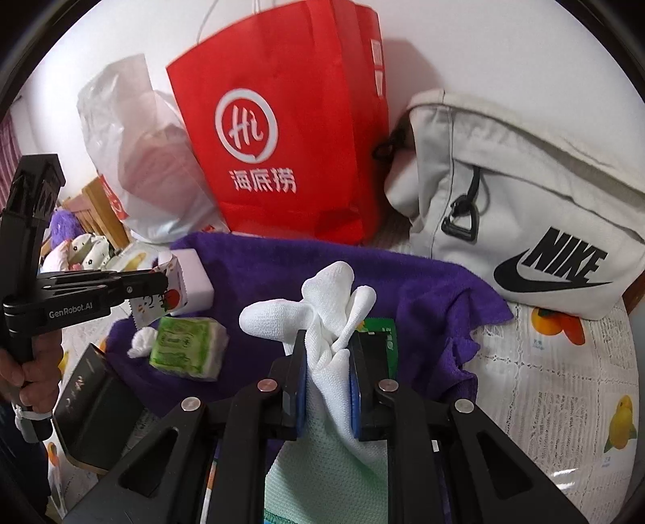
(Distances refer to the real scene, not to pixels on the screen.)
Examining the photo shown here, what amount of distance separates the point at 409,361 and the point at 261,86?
0.269 meters

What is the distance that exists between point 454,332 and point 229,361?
0.623 feet

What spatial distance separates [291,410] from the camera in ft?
0.219

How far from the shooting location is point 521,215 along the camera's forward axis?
14.9 centimetres

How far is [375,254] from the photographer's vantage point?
0.229 m

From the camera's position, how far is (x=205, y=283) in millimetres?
243

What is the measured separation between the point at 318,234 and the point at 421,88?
22.3 cm

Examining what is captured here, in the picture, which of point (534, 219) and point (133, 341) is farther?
point (133, 341)

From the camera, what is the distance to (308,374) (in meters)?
0.093

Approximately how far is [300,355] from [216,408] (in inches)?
1.57

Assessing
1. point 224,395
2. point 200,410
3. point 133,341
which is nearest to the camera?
point 200,410

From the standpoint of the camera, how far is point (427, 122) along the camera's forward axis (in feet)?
0.544

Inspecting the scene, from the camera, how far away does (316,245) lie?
0.248 metres

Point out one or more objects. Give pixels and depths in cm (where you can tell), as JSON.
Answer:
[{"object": "crumpled white wad", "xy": [142, 343], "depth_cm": 20.1}, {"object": "white knit glove", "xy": [322, 306], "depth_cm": 12.6}, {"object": "patterned worktop", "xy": [564, 383]}, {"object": "green tissue pack", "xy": [187, 353], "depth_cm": 18.3}]

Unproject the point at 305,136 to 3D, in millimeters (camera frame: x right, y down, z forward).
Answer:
(-20, -124, 198)

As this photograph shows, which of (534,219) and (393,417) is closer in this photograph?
(393,417)

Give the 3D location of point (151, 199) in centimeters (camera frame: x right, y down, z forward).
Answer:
(-25.6, -10.8, 28.2)

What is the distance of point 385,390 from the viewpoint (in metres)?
0.072
